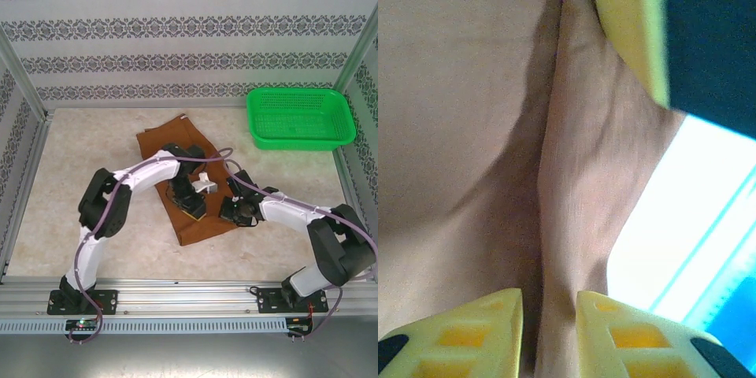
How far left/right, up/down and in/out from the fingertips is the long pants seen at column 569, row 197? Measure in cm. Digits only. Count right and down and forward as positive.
+0.8, -1.3, +4.7
